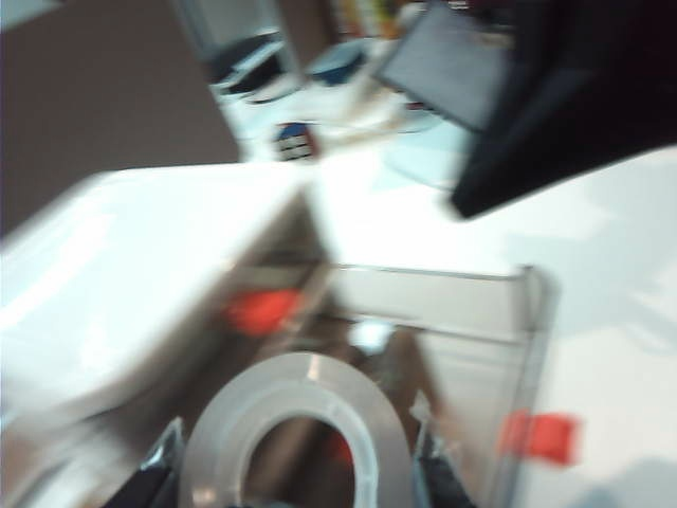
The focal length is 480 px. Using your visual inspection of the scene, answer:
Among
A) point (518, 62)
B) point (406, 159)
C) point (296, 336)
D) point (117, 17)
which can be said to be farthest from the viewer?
point (406, 159)

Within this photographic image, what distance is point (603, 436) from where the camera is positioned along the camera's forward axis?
32.3 cm

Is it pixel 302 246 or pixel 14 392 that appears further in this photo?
pixel 302 246

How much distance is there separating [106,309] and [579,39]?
7.49 inches

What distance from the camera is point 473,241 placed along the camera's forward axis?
20.46 inches

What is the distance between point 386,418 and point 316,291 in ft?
0.427

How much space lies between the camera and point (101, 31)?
0.582m

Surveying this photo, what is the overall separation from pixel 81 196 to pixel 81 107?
33.4cm

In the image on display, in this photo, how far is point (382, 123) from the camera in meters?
0.821

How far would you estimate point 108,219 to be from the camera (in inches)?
10.16

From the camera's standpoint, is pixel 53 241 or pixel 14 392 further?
pixel 53 241

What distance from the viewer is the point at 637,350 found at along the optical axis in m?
0.362

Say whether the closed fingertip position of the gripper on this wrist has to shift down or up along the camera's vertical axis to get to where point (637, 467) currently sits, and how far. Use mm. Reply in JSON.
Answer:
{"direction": "down", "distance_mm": 95}

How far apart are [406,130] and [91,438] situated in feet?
2.272

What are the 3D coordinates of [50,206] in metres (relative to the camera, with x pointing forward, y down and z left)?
(0.548, -0.055, 0.337)

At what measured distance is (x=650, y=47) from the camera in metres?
0.145

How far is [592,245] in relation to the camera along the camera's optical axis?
0.459 meters

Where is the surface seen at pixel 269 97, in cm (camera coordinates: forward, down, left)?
(116.4, -38.1, 18.9)

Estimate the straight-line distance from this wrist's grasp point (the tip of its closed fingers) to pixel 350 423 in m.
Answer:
0.016

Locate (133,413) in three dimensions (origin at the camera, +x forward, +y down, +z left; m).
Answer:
(0.163, 0.054, 0.072)

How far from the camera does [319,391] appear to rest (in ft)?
0.365

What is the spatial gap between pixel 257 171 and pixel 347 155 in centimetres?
56.8

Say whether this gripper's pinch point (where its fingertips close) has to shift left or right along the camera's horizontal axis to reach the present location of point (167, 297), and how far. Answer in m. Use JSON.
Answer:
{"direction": "left", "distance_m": 0.056}

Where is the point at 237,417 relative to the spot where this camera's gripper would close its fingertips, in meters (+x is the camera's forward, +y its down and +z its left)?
(0.012, -0.002, 0.015)

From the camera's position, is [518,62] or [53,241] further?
[53,241]

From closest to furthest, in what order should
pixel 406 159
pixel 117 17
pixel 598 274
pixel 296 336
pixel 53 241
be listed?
pixel 296 336
pixel 53 241
pixel 598 274
pixel 117 17
pixel 406 159

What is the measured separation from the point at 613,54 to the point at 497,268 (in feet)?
1.140
